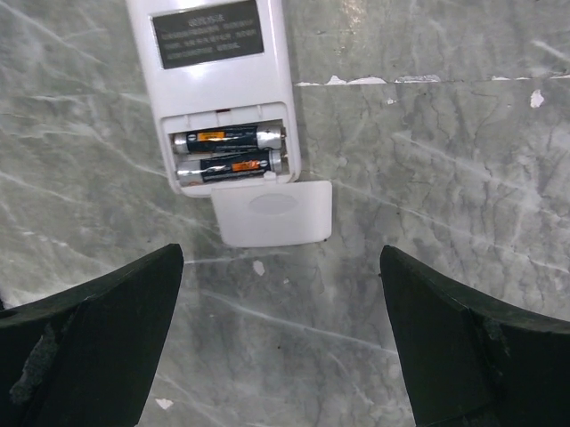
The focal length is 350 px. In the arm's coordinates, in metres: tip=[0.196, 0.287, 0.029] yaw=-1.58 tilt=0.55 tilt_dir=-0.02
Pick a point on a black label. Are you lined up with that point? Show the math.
Black label: at (224, 31)
Spot straight below the gripper: (279, 246)
Gap right in the image ≈ -0.017 m
Gap up in the image ≈ 0.086 m
Image right, in the arm's axes = (cos(yaw), sin(yaw)) = (cos(-1.58), sin(-1.58)) = (-0.009, -1.000)
Image up, in the arm's axes = (-sin(yaw), cos(yaw)) = (1.000, -0.009)
Move = gap right · image right + gap up · image up = -0.017 · (-0.009, -1.000) + 0.086 · (1.000, -0.009) = (0.086, 0.016) m
New position = tip + move = (0.196, 0.287) + (0.086, 0.016) = (0.282, 0.303) m
Length of the move = √(0.086² + 0.016²) = 0.087 m
Lined up (within 0.02 m)? 0.087 ≥ 0.02, so no
